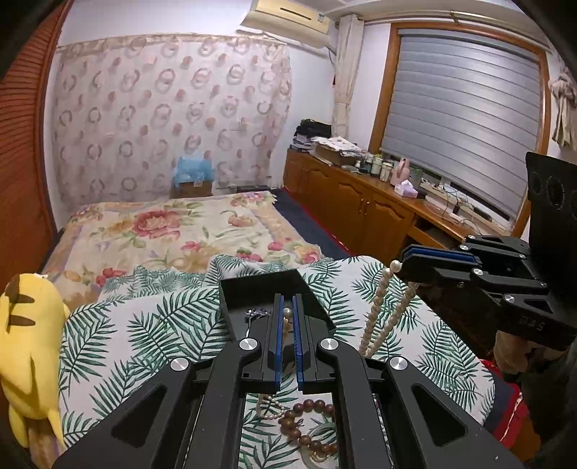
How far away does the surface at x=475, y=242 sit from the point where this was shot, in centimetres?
Approx. 13.4 cm

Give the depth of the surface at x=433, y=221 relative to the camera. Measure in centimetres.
Approx. 110.0 cm

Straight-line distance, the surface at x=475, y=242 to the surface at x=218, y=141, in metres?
Approx. 2.104 m

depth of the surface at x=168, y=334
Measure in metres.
Approx. 0.268 m

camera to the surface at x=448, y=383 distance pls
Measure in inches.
Approx. 9.8 in

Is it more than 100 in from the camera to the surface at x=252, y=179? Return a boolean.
False

